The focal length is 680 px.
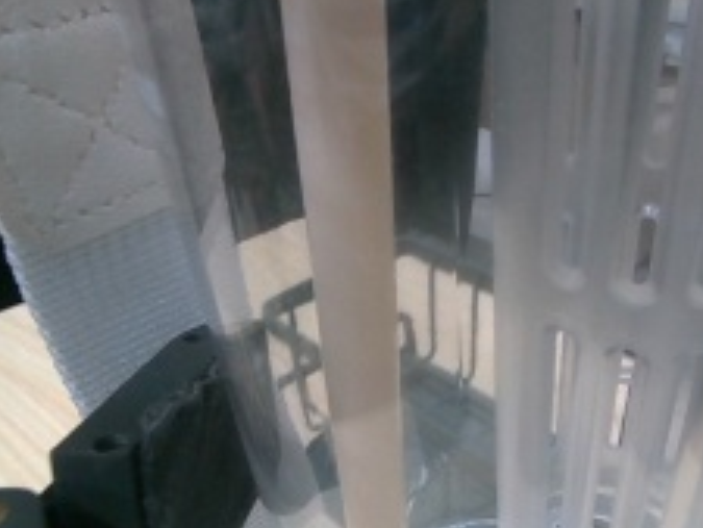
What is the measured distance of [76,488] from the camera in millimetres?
67

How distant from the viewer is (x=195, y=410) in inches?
3.00

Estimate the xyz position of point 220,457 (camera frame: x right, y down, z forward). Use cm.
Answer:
(-1.5, 2.3, 8.1)

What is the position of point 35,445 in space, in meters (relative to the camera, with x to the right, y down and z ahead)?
(-0.159, 0.093, 0.366)

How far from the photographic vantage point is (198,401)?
77mm

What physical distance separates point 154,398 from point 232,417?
11 millimetres

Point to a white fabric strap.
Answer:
[29,167]

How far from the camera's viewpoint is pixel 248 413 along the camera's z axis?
0.08m

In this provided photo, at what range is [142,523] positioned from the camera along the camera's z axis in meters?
0.07

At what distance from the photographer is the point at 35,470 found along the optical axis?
1.146 ft

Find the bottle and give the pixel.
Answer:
(604,320)

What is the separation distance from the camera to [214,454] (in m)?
0.08

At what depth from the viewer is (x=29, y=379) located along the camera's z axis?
41.6 centimetres
